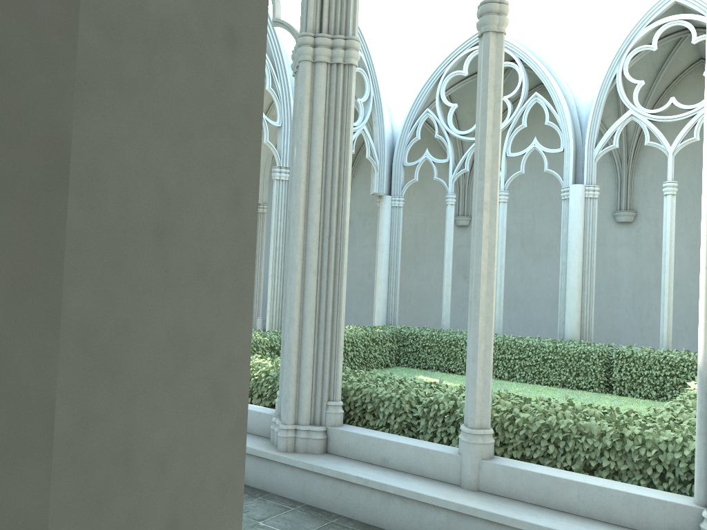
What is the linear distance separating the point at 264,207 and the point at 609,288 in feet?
32.0

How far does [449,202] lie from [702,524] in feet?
36.1

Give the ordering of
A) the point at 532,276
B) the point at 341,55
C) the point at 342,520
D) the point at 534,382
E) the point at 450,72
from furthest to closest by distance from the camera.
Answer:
the point at 532,276, the point at 450,72, the point at 534,382, the point at 341,55, the point at 342,520

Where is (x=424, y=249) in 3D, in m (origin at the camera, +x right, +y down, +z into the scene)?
(2.26, -0.49, 19.38)

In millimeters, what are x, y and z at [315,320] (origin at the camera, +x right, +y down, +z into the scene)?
(-340, 493, 5436)

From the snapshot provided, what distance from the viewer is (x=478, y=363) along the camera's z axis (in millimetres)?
4597

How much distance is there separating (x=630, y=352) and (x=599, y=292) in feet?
18.5

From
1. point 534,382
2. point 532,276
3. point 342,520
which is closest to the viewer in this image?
point 342,520

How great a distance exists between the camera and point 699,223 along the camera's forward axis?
1497 cm

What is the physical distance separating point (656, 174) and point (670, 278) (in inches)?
201

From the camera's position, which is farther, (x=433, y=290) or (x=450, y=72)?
(x=433, y=290)

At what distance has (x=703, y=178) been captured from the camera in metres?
3.83

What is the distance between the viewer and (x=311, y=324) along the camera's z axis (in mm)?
5411

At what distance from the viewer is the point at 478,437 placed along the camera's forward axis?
4.55m

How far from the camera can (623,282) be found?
1590cm

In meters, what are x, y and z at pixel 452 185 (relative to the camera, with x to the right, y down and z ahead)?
(2.31, -1.86, 14.30)

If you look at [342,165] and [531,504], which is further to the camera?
[342,165]

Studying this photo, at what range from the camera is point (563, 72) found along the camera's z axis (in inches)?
540

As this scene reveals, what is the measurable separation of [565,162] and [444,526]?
1000cm

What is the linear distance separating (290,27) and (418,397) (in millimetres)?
3763

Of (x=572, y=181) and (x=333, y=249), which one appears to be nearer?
(x=333, y=249)

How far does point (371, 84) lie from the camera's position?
1428 cm

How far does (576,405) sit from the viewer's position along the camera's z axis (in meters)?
5.13
